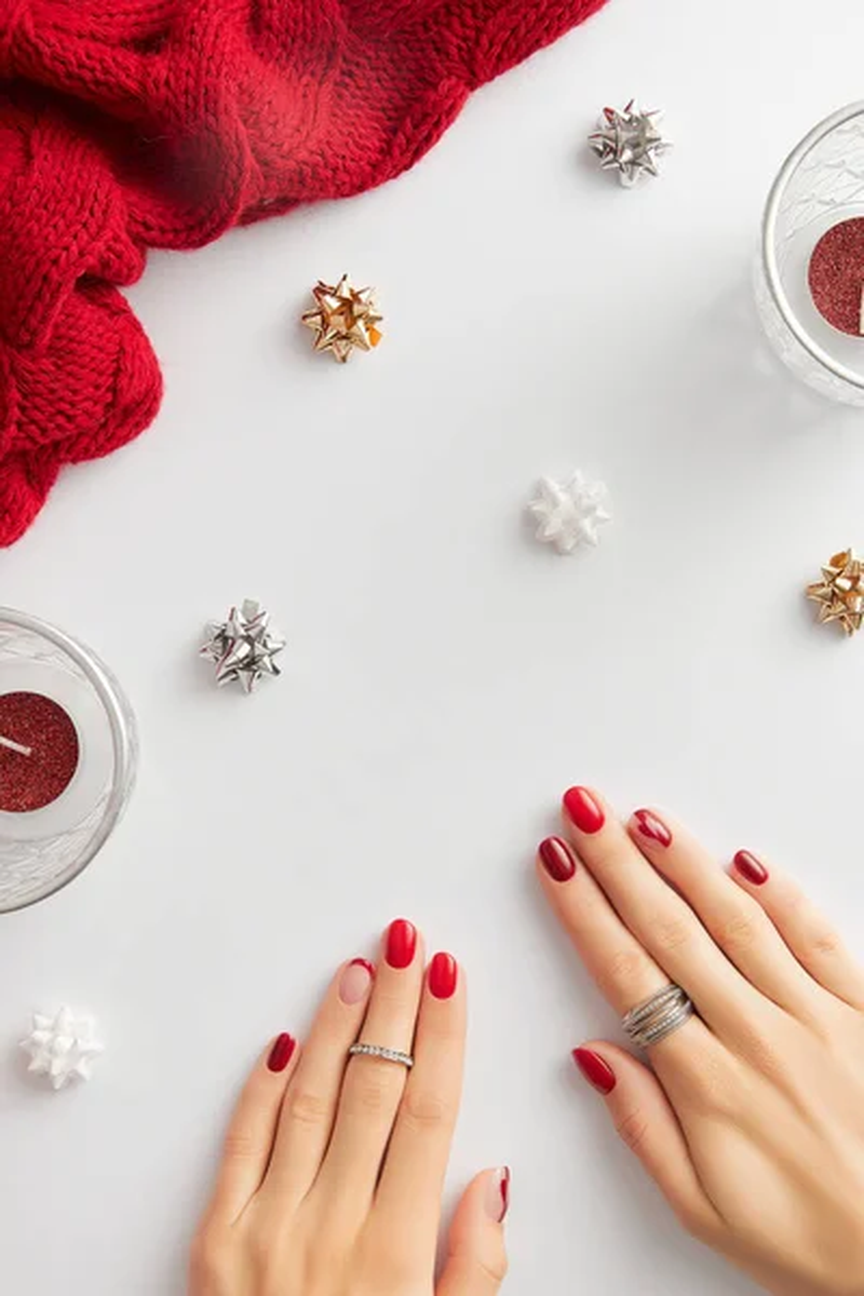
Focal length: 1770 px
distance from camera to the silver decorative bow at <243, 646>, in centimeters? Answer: Roughly 49.8 centimeters.
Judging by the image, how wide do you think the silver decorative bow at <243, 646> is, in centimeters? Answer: Roughly 2.4 centimeters.
